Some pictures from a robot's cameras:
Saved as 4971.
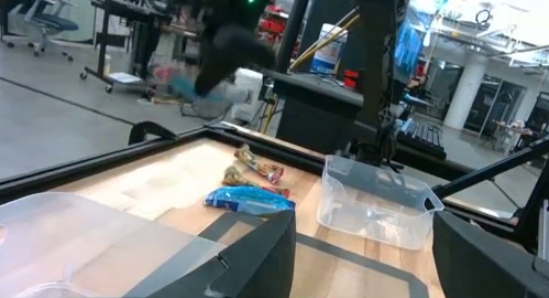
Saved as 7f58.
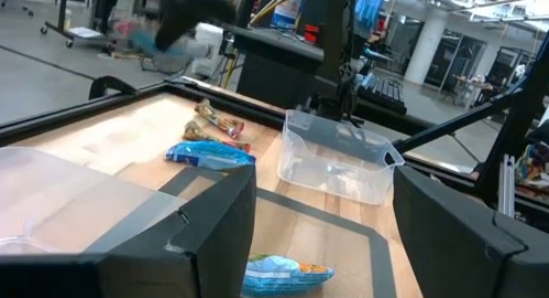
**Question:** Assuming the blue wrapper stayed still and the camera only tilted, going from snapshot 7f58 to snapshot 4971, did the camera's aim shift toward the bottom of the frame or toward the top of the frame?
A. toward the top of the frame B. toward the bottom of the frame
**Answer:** A. toward the top of the frame

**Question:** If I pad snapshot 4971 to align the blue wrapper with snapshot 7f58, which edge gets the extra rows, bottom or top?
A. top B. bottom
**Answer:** B. bottom

